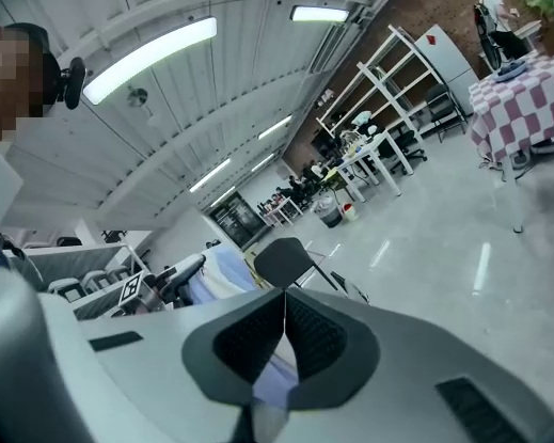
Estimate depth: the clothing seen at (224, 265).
0.32 m
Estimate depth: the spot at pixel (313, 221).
3.71 m
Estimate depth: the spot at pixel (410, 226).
1.30 m
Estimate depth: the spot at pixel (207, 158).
3.71 m
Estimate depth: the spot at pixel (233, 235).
4.69 m
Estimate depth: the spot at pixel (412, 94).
2.10 m
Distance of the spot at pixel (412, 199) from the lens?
1.53 m
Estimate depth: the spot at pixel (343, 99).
3.24 m
